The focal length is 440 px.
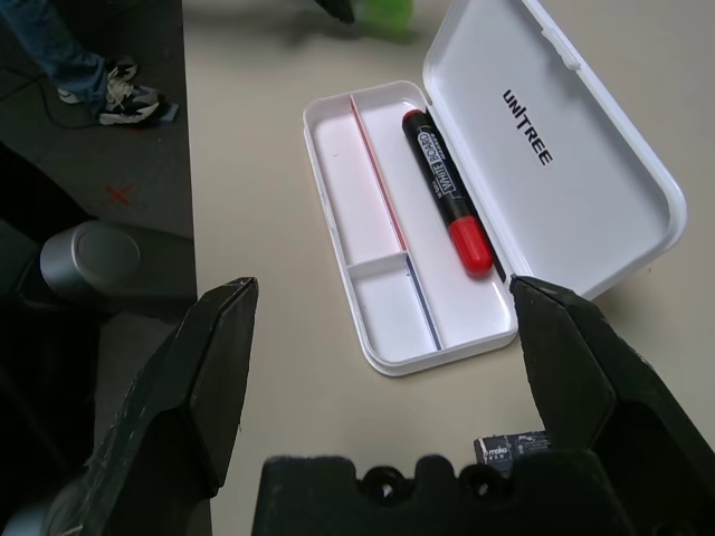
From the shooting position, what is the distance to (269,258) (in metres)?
0.269

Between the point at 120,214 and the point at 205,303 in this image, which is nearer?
the point at 205,303

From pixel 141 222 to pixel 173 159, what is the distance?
0.745 feet

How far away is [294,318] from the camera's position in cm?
25.0

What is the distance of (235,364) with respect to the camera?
0.104 m

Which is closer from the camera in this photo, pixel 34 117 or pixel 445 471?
pixel 445 471

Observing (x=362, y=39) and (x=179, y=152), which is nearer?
(x=362, y=39)

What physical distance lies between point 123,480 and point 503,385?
0.199 m

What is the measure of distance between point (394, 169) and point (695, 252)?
7.18 inches

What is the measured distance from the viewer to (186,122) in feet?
4.455

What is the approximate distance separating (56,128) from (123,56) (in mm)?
358

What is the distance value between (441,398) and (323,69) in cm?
25.9

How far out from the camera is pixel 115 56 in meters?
1.526

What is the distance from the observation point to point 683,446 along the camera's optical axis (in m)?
0.065

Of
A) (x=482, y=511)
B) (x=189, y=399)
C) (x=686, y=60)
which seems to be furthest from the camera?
(x=686, y=60)

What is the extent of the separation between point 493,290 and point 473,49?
0.149 meters

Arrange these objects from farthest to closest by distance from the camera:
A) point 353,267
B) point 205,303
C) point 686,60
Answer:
point 686,60, point 353,267, point 205,303

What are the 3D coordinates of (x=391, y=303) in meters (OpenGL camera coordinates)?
(0.023, -0.020, -0.248)

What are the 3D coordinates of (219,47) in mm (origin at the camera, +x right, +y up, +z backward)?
(-109, 182, -361)

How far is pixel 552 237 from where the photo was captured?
21.9cm

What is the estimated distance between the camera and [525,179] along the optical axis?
236 millimetres

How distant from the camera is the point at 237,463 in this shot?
21.7 centimetres

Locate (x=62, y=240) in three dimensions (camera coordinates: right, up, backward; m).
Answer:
(-0.271, 0.025, -0.408)
